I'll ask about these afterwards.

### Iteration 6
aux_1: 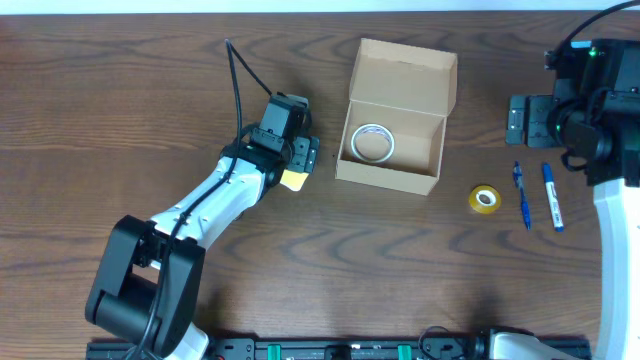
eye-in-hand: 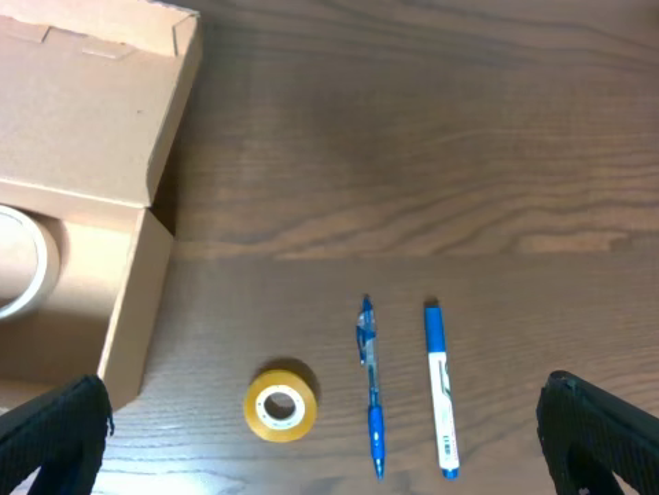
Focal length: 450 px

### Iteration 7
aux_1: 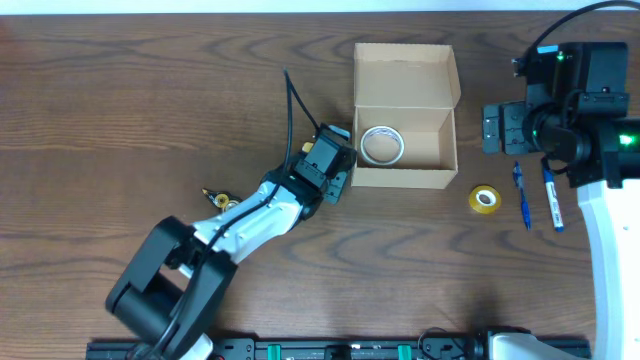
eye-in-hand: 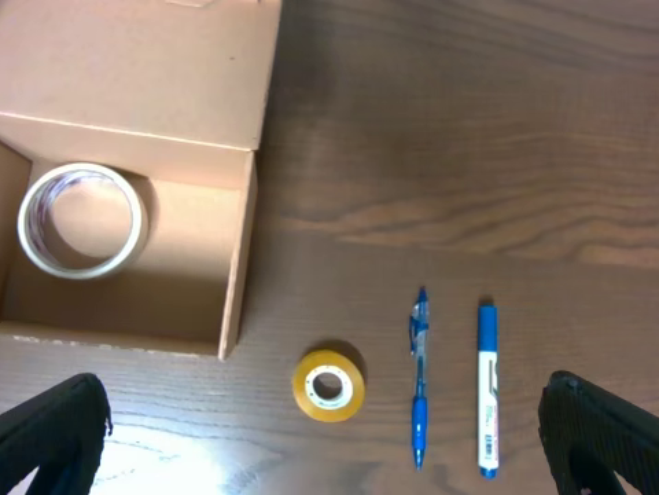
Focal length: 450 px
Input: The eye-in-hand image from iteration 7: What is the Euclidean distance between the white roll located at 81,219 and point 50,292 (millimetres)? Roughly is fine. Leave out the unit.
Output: 63
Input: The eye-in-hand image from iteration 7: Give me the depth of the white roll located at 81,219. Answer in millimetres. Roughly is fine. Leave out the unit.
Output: 357
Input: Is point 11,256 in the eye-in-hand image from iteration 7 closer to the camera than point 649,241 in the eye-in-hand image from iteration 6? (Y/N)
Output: Y
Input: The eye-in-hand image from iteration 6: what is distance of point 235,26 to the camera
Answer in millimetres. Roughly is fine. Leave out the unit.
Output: 417
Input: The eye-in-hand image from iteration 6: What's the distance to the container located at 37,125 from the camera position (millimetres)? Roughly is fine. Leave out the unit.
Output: 288
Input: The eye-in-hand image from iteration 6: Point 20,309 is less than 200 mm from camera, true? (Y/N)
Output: N
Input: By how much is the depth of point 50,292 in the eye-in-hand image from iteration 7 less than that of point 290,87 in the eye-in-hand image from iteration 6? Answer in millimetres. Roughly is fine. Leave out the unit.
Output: 68
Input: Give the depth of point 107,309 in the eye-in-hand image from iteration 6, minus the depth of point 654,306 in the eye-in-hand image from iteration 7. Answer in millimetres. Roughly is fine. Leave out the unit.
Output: -60
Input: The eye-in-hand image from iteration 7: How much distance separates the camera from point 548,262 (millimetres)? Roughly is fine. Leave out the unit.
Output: 408
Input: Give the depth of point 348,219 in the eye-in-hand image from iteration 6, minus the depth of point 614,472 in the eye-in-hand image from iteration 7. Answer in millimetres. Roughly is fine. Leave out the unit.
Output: 328
